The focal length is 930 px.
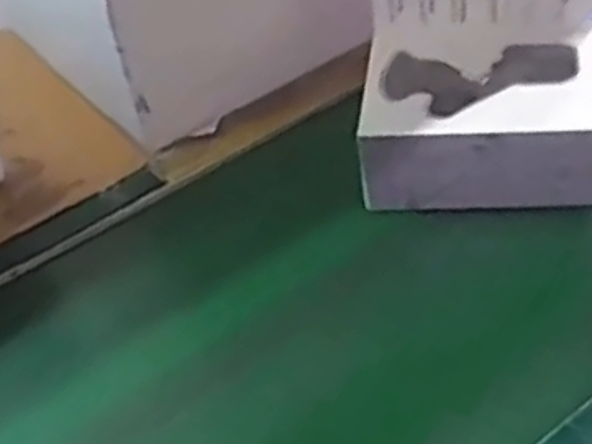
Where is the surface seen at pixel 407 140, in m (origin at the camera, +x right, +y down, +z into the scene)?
(0.091, -0.067, 0.755)

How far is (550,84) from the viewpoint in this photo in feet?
2.577

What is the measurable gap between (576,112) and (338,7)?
24.1cm

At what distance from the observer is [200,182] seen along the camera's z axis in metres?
0.902

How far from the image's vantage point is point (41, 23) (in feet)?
3.137

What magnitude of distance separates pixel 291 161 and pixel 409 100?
18.7 centimetres

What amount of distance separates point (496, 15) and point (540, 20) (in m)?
0.050

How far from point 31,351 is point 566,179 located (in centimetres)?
48.5

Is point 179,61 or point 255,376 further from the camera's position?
point 179,61

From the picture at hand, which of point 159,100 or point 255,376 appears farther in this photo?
point 159,100

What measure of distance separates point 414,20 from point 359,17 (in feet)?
0.163

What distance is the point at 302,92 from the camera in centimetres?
91.0

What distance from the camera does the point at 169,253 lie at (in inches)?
35.07

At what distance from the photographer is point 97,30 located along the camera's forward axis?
82.6cm

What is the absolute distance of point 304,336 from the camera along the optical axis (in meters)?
0.723

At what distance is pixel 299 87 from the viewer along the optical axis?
0.907 m

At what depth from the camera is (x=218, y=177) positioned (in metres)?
0.915

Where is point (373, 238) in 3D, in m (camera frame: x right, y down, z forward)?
(0.066, 0.014, 0.797)

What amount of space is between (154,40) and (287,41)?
0.124 m

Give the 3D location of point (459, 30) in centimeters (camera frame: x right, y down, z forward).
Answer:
(15.0, -17.6, 85.2)
